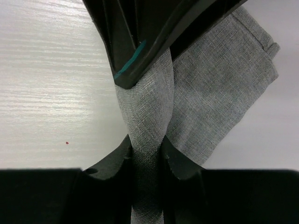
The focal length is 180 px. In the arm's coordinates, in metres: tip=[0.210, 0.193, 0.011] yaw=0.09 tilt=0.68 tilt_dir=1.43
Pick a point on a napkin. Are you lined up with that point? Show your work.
Napkin: pixel (220, 79)
Where the gripper would land if it went straight down: (146, 137)
Offset right in the picture ≈ 0.065 m
Offset up in the picture ≈ 0.046 m
Picture right, in the arm's axes = (cos(yaw), sin(yaw)) = (cos(0.09), sin(0.09)) = (0.996, 0.090)
Picture up, in the arm's axes = (-sin(yaw), cos(yaw)) = (-0.090, 0.996)
Move = offset right * picture right + offset up * picture up = 0.065 * (0.996, 0.090) + 0.046 * (-0.090, 0.996) = (0.061, 0.052) m
Target = tip + move = (0.210, 0.193) + (0.061, 0.052) = (0.271, 0.245) m
Distance to move = sqrt(0.061^2 + 0.052^2) = 0.080 m
Lined up (within 0.02 m)? 0.080 >= 0.02, so no
